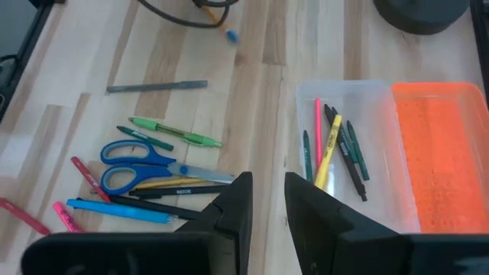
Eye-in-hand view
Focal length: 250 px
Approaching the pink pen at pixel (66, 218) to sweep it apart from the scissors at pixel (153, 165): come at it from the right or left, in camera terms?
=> right
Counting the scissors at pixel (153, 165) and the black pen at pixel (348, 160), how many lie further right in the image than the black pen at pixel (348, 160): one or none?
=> none
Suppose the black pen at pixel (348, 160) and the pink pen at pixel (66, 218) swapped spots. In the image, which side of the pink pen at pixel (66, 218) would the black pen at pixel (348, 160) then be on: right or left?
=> left
